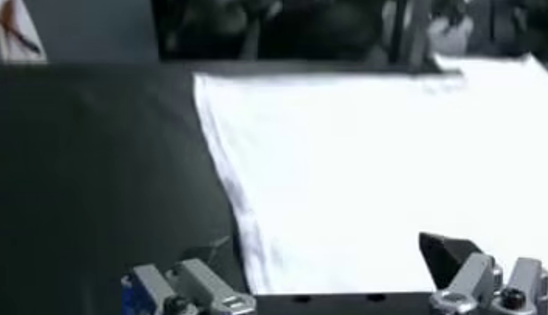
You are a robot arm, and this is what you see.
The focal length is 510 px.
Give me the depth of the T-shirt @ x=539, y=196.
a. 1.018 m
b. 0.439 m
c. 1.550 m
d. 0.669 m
b
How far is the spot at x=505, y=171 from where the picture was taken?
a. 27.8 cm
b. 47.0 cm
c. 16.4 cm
b
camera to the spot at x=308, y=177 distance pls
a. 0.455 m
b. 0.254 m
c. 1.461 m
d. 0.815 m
a
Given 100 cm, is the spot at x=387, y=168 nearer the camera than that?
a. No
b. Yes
b
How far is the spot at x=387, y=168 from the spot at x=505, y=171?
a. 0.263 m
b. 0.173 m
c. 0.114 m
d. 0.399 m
c
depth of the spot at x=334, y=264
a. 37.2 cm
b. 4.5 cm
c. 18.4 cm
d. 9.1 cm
a
